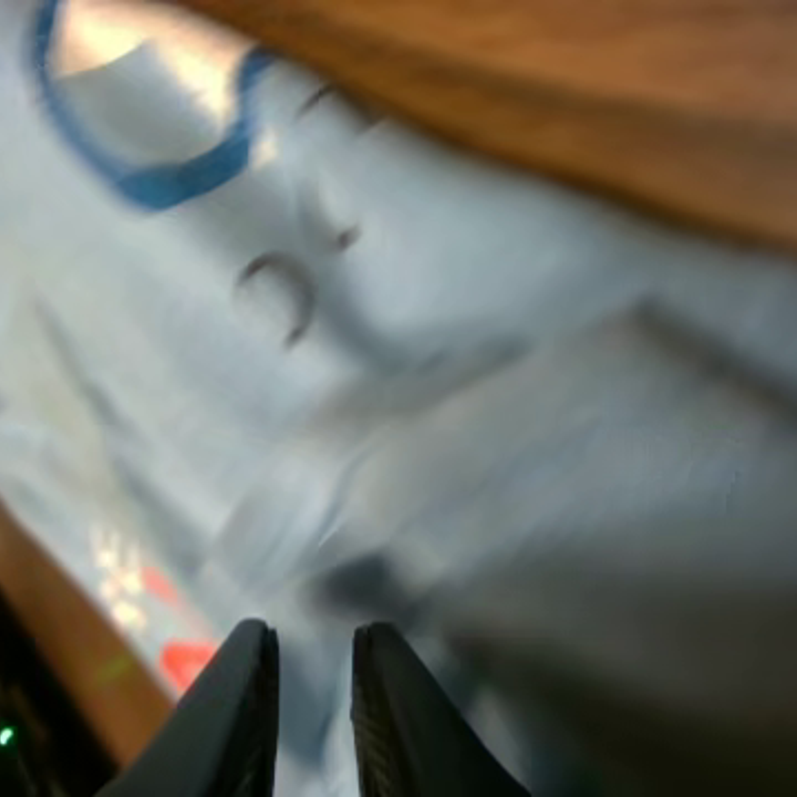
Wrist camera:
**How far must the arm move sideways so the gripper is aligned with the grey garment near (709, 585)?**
right 4.7 cm

